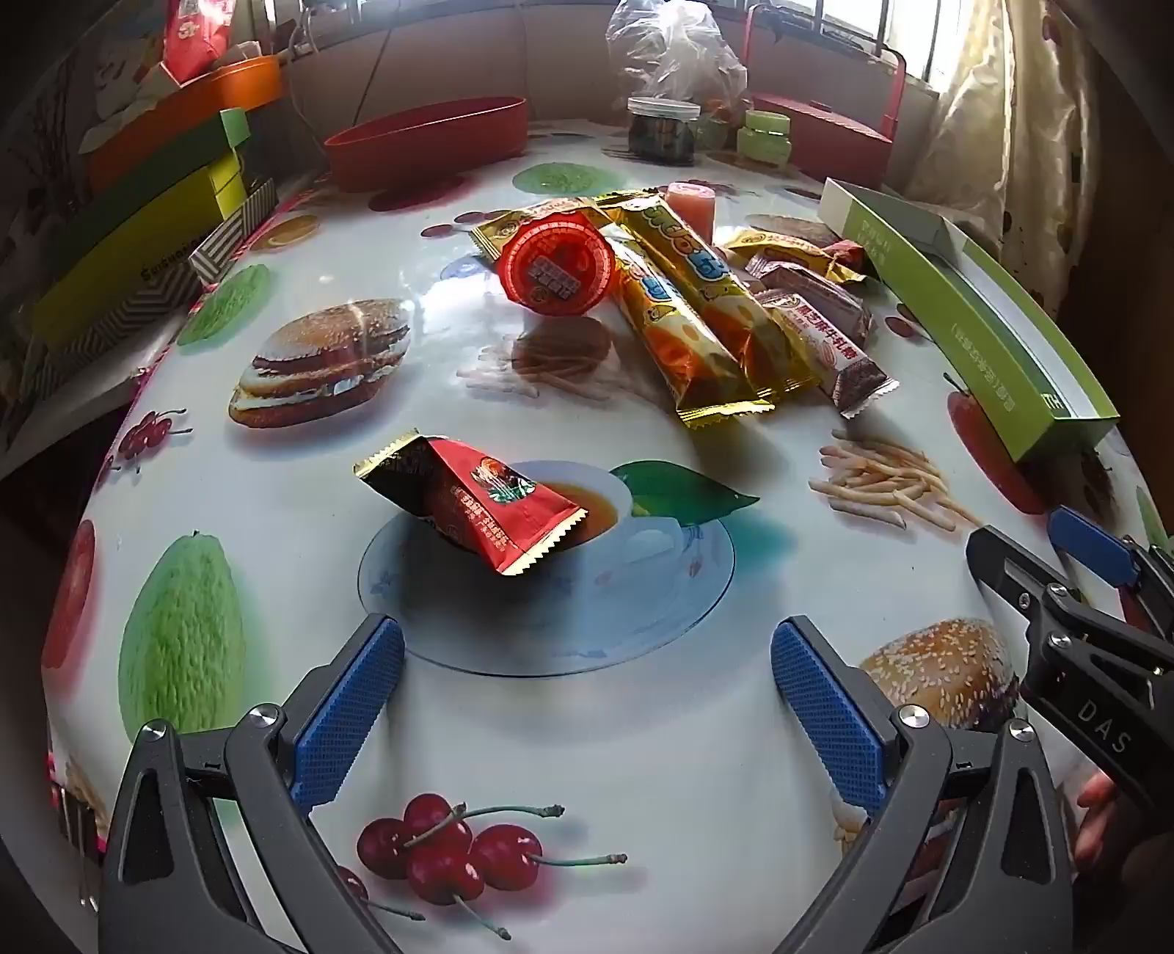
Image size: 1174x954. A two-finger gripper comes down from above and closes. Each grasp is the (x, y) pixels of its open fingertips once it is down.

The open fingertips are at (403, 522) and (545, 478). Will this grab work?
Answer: No

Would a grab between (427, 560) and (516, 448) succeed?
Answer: Yes

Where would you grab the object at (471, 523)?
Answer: [[423, 566], [522, 444]]

